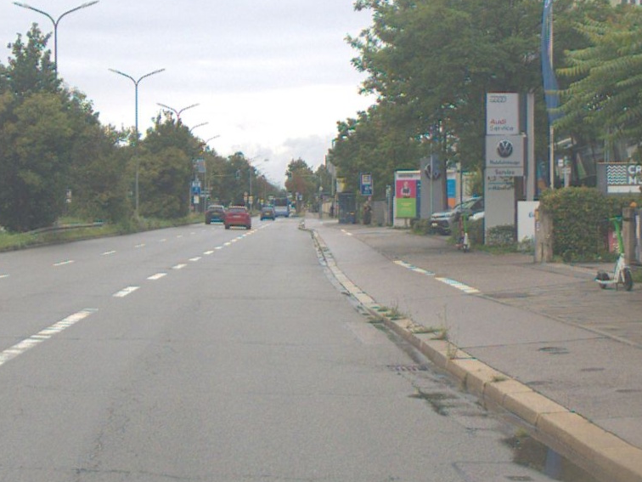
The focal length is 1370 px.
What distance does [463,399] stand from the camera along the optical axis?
12808mm

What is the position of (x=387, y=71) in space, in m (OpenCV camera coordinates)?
(2.11, -5.16, 44.02)

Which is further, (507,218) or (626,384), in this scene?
(507,218)

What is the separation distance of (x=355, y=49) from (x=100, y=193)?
27241 mm

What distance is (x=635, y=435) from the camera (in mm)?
9784

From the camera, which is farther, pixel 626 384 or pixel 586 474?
pixel 626 384

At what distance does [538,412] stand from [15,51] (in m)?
46.5

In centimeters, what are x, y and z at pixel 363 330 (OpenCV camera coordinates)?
(62, 124, 2017)

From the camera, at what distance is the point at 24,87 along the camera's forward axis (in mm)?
55158

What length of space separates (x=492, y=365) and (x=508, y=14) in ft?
104

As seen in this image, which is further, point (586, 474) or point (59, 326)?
point (59, 326)

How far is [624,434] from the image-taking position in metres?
9.81

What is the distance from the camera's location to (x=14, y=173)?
51.9m

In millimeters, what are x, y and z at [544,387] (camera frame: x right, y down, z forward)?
(1972, 1230, 12386)

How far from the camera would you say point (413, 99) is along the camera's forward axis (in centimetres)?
4590

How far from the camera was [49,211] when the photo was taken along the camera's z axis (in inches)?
2187

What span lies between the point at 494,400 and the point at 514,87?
31.7 meters

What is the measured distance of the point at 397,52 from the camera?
43133 millimetres

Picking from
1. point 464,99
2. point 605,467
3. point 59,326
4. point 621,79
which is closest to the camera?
point 605,467

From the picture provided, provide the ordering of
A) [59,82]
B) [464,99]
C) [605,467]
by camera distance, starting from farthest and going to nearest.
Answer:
[59,82] → [464,99] → [605,467]

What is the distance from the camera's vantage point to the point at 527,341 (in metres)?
16.5

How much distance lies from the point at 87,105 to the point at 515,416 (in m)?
45.7

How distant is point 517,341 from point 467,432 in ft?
19.3
